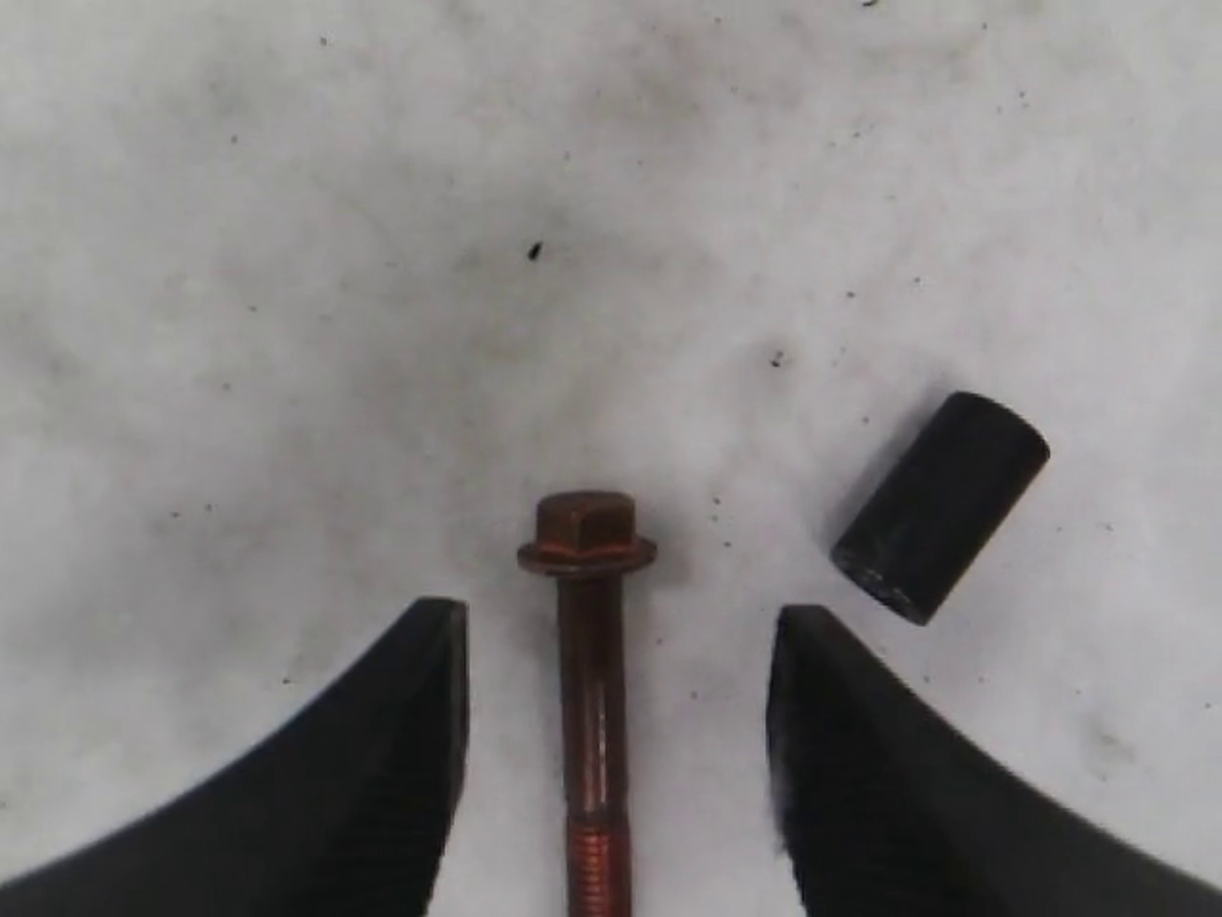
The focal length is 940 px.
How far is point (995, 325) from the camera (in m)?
0.161
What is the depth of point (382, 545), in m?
0.138
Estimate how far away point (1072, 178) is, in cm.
16.3
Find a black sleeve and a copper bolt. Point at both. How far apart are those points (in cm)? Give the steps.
Black sleeve: at (940, 505), depth ≈ 14.3 cm
Copper bolt: at (587, 705), depth ≈ 13.9 cm
Difference across the image ≈ 6.1 cm
Depth difference = 14.3 − 13.9 = 0.4 cm
Straight-line distance = √(difference across the image² + depth difference²) = √(6.1² + 0.4²) = 6.1 cm
